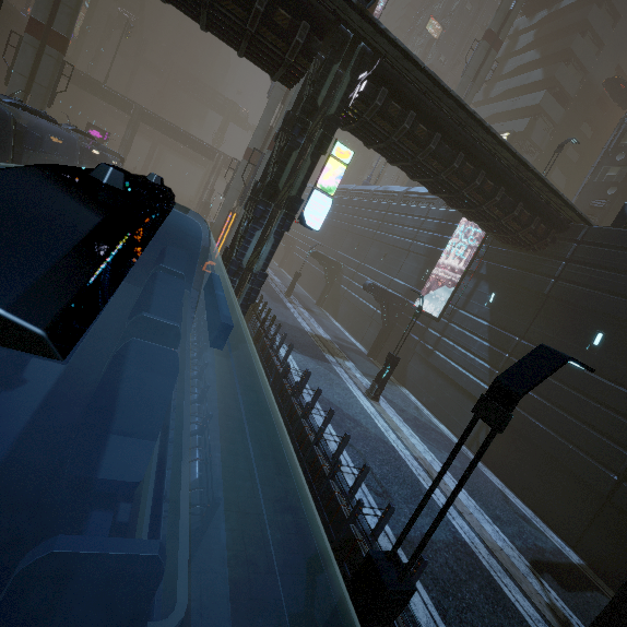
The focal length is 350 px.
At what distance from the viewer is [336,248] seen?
38.7 meters

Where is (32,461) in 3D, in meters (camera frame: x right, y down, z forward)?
(-2.03, 1.07, 2.62)

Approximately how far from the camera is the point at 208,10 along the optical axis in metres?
10.5

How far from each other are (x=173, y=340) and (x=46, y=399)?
4.12 ft

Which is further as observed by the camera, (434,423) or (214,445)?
(434,423)

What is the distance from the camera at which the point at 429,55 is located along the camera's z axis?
6081cm

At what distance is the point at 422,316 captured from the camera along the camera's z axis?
22.9 metres

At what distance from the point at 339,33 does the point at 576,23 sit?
41936mm

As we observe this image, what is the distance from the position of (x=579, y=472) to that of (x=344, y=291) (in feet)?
75.9

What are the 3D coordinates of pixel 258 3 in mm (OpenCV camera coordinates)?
(-1541, -8794, 9858)

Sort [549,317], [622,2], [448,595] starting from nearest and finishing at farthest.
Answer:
1. [448,595]
2. [549,317]
3. [622,2]

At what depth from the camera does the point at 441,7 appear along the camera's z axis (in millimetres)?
63510

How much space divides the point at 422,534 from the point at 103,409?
9.55m

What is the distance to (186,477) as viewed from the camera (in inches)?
98.5

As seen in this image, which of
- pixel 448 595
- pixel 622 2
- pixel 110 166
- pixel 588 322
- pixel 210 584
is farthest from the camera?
pixel 622 2

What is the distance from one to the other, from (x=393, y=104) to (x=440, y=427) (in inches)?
596

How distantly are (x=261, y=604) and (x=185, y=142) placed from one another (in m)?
65.3

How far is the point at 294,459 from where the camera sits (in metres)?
9.72

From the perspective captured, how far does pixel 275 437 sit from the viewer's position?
1029 centimetres

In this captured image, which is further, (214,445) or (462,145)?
(462,145)

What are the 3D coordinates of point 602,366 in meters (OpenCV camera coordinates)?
(11.42, 2.08, 13.41)

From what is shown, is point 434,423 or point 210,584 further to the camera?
point 434,423

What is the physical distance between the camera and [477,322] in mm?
18921
